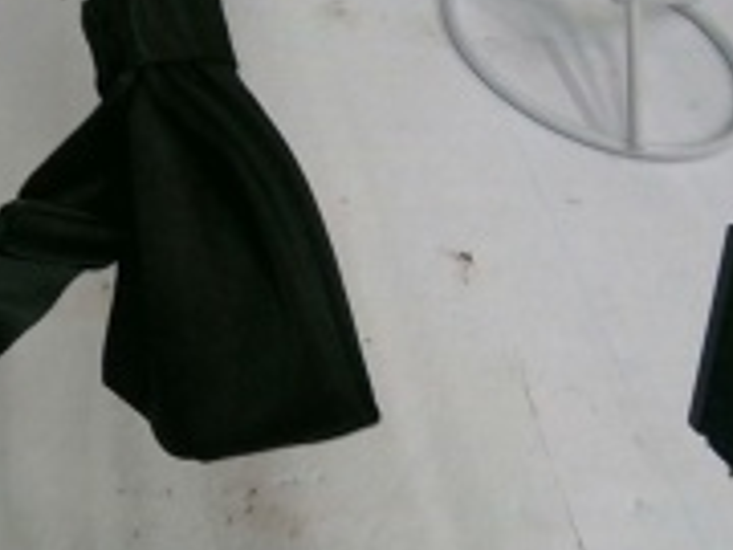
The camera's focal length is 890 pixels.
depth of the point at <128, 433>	22.8 centimeters
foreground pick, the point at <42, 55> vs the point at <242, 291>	the point at <242, 291>
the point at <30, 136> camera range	27.6 centimeters
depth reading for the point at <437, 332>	28.3 centimeters
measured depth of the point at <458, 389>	27.3 centimeters
